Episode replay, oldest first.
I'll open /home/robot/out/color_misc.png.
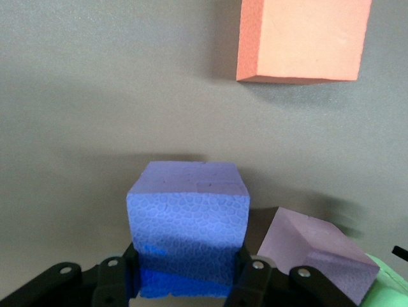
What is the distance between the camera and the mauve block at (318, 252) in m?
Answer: 0.166
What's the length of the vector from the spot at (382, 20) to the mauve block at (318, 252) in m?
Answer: 0.188
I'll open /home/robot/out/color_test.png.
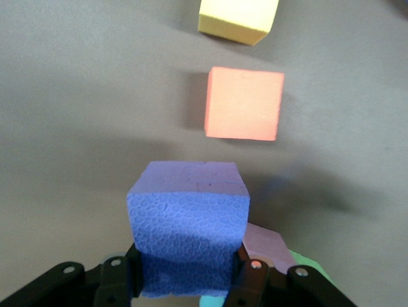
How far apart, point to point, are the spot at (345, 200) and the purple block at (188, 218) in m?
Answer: 0.269
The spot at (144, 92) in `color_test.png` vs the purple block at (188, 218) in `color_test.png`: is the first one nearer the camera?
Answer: nope
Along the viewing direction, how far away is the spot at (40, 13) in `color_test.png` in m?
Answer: 0.242
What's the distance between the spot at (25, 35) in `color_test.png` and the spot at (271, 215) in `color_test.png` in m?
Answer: 0.333
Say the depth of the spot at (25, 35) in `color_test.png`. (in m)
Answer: 0.246
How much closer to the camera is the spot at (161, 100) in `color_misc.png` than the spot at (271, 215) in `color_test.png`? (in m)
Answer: 0.115
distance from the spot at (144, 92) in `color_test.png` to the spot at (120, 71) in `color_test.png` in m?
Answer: 0.033
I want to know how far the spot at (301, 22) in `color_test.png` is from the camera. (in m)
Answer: 0.257
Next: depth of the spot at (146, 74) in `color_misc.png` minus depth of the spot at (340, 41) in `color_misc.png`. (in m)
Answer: 0.050
